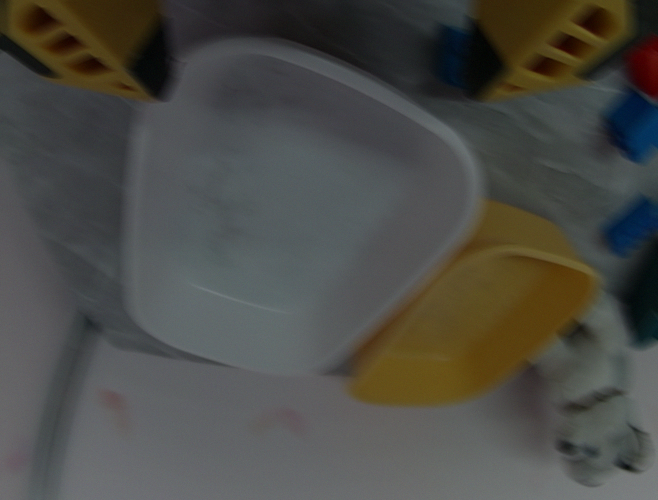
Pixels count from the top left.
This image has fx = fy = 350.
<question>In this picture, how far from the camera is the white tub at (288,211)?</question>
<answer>Approx. 23.8 cm.</answer>
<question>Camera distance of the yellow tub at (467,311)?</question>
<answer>Approx. 31.6 cm.</answer>
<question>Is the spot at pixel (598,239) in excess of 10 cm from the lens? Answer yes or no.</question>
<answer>Yes.</answer>
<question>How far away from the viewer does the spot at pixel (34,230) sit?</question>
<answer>Approx. 30.9 cm.</answer>
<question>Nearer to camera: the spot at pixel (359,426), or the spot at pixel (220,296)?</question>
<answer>The spot at pixel (220,296).</answer>
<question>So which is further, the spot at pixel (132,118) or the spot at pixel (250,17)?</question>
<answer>The spot at pixel (132,118).</answer>
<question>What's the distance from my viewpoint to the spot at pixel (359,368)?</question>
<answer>Approx. 27.7 cm.</answer>
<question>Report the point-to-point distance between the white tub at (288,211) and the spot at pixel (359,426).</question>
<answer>Approx. 29.3 cm.</answer>
